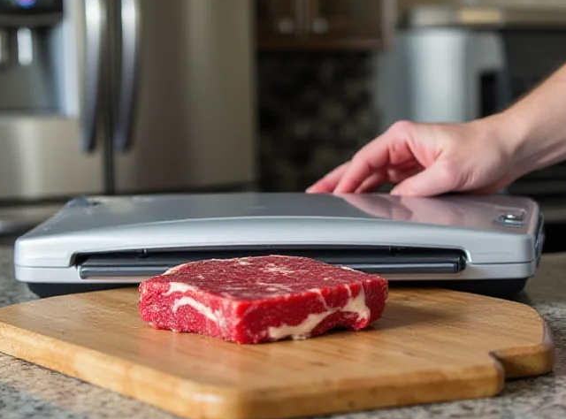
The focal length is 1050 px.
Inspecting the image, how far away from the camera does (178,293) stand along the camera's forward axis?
2.44 feet

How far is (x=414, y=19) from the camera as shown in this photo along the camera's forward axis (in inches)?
125

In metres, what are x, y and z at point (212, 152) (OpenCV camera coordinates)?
(-0.20, -0.16, 2.94)

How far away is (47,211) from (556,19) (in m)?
1.61

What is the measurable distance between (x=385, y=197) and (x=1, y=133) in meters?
1.77

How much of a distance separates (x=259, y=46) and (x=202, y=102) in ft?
1.59

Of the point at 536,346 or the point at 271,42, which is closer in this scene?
the point at 536,346

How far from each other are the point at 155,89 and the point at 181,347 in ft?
7.17

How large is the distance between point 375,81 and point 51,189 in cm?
146

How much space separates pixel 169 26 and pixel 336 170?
1633 millimetres

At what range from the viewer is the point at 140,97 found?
2.81 m

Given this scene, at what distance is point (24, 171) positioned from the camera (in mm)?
2705

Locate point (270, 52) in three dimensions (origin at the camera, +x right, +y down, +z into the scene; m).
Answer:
(-0.04, -0.54, 3.63)

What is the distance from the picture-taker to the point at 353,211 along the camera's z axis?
3.26ft

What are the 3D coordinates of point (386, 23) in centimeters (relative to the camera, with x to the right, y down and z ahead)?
(34, -62, 349)

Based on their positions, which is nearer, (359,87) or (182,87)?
(182,87)

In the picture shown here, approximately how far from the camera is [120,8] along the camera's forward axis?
2754mm

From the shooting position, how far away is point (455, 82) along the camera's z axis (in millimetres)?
3109

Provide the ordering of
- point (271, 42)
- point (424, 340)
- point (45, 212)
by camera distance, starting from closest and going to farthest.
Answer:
point (424, 340), point (45, 212), point (271, 42)

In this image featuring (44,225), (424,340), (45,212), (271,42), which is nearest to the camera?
(424,340)

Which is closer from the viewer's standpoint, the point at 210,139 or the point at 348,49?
the point at 210,139

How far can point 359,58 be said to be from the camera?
3.76m

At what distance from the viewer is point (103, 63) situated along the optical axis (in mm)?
2719
